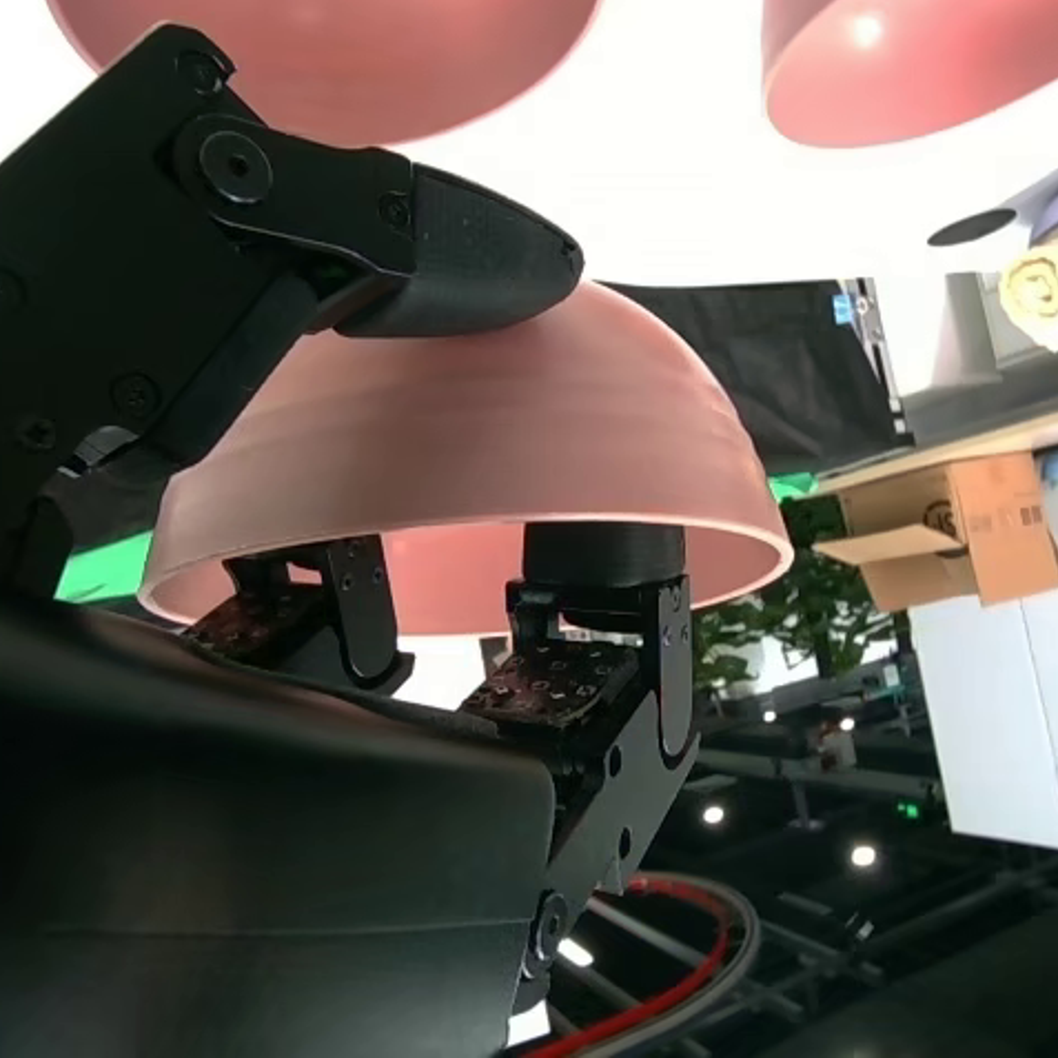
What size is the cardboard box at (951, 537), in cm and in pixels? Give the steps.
Actual span ≈ 43.8 cm
Edge pixels: (850, 563), (1044, 515)
Span in the image = √((1044 - 850)² + (563 - 515)²) = 200 px
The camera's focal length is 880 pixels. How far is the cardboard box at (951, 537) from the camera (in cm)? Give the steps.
Depth = focal length · actual span / span in the image = 880 · 43.8 / 200 = 192.7 cm
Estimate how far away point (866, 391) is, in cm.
97.4
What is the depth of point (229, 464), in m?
0.121
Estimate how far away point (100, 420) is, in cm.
7.1
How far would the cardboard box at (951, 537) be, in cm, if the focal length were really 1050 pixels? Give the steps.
Depth = focal length · actual span / span in the image = 1050 · 43.8 / 200 = 229.9 cm
